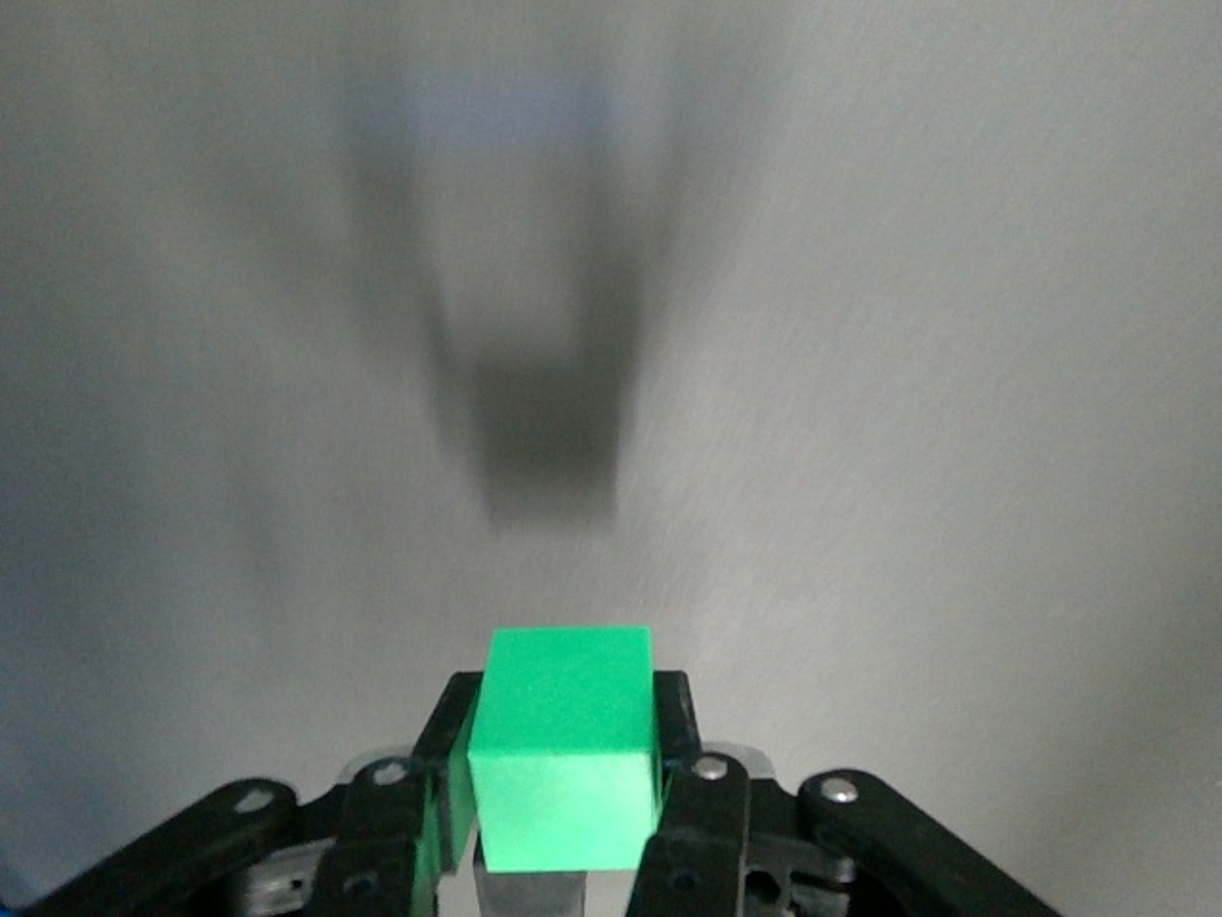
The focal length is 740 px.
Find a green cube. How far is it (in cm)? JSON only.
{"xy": [568, 747], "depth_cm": 13.6}
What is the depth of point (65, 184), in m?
0.17
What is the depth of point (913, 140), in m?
0.16
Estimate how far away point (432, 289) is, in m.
0.18
